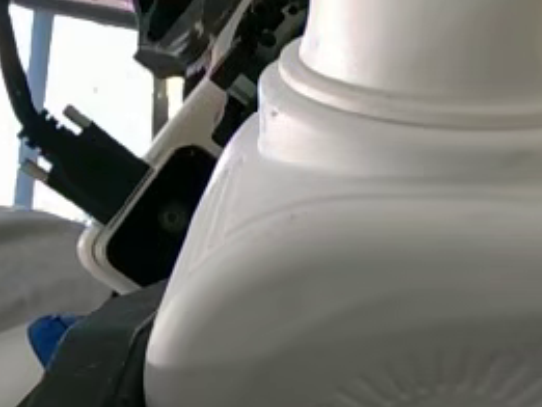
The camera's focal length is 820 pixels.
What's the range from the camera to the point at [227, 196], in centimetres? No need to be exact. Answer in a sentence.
The point at [227, 196] appears at a camera distance of 8 cm.
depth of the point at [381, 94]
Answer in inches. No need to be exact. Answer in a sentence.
The point at [381, 94] has a depth from the camera of 3 in.
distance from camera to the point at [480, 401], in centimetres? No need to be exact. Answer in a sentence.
The point at [480, 401] has a depth from the camera of 7 cm.
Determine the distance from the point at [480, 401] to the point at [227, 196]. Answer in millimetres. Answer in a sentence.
distance from the point at [480, 401] to the point at [227, 196] is roughly 30 mm
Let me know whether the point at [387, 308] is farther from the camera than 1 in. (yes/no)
yes
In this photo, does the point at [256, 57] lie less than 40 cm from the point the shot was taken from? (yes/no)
yes
